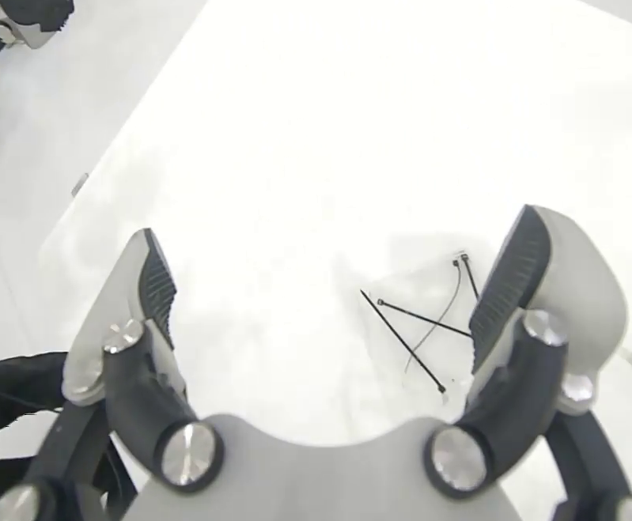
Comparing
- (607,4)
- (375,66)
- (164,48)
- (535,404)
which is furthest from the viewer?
(164,48)

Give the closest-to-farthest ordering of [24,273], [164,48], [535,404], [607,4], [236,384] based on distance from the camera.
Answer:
[535,404], [236,384], [607,4], [164,48], [24,273]

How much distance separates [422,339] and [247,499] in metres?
0.24

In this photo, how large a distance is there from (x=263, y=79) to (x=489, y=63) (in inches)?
8.48

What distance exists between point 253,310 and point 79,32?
1.97 metres

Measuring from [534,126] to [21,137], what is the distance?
226.1cm

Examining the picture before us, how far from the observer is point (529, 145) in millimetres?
246

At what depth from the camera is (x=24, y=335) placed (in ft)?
5.45

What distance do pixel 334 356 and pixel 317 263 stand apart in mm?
79

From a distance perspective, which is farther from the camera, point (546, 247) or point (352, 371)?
point (352, 371)

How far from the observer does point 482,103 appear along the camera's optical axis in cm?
25.9

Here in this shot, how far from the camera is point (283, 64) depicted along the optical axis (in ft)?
1.09

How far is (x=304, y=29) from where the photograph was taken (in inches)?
12.73

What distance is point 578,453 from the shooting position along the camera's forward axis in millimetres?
77

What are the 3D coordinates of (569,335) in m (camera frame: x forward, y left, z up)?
(0.075, -0.053, -0.015)

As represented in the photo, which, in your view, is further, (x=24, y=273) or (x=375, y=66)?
(x=24, y=273)

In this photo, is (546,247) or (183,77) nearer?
(546,247)

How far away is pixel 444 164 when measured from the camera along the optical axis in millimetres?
272

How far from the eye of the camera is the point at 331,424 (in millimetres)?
312

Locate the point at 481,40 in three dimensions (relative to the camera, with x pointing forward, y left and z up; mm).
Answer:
(257, -135, 179)

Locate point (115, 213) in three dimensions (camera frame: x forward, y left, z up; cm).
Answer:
(42.9, 24.2, 6.0)

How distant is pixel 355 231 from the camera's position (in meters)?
0.30

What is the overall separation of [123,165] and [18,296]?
5.577 ft
